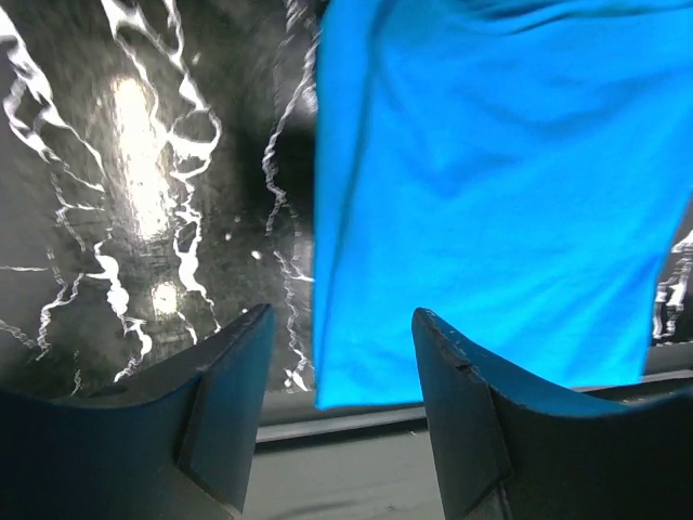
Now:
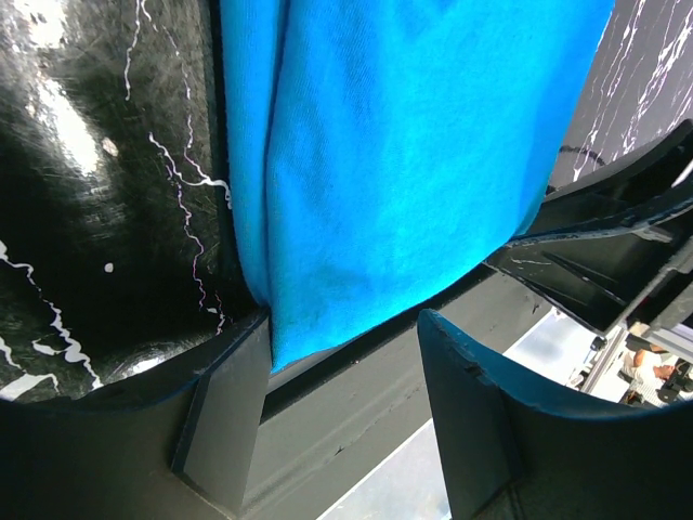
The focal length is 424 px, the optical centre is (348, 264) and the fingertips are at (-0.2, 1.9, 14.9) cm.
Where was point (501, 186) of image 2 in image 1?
[571, 320]
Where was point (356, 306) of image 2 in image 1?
[393, 376]
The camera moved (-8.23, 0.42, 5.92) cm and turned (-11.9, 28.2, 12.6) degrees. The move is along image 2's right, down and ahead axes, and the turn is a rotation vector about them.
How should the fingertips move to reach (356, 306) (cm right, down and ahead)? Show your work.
Match in image 1: (393, 376)
Lens distortion: small
With the camera's turn undone = (393, 376) rotated by (11.9, -28.2, -12.6) degrees = (194, 299)
Disparity in x = 194 − 356 = -162 px
Pixels from centre = 194 − 348 = -154 px
Depth = (focal length × move right − pixels from centre × move ahead) ÷ disparity = (424 × (-8.23) − (-154) × 5.92) ÷ (-162) = (-3489.52 − (-911.68)) ÷ (-162) = -2577.84 ÷ (-162) = 15.9 cm
Right of the camera = (x − centre x) × depth ÷ focal length = (356 − 348) × 15.9 ÷ 424 = 0.3 cm
Down from the camera = (y − centre y) × depth ÷ focal length = (306 − 264) × 15.9 ÷ 424 = 1.6 cm
From the fingertips = (right, down, depth) − fingertips = (0.3, 1.6, 15.9) − (-0.2, 1.9, 14.9) = (0.5, -0.3, 1.0) cm
Between the fingers? maybe
